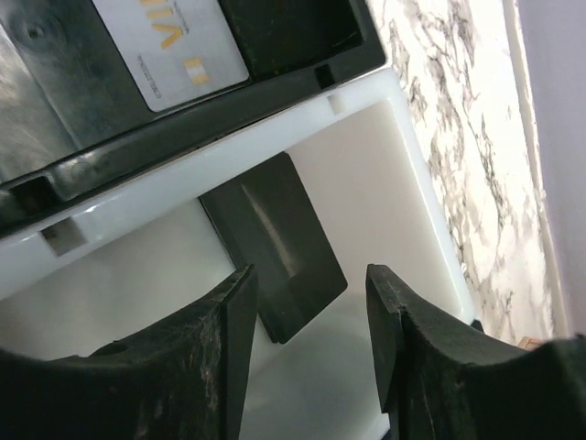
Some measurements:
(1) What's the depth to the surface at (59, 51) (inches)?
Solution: Approx. 6.3 inches.
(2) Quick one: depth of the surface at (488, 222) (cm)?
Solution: Approx. 32.9 centimetres.
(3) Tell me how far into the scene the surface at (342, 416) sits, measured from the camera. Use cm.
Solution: Approx. 14.9 centimetres.
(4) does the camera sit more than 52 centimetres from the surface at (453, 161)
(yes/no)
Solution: No.
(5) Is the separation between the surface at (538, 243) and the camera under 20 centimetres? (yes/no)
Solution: No.
